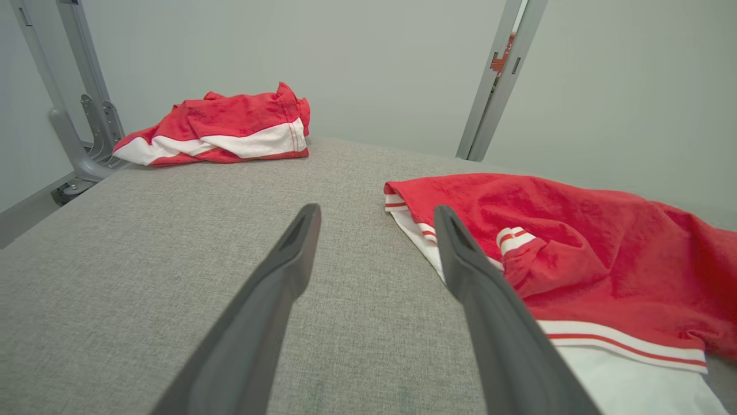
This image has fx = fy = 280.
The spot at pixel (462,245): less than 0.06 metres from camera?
no
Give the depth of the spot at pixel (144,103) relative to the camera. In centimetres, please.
about 74.8 centimetres
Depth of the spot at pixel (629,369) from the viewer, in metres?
about 0.180 metres
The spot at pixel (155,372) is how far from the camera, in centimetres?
about 15.3 centimetres
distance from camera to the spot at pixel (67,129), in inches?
about 25.7 inches
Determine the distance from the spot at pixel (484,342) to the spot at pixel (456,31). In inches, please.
about 26.6 inches
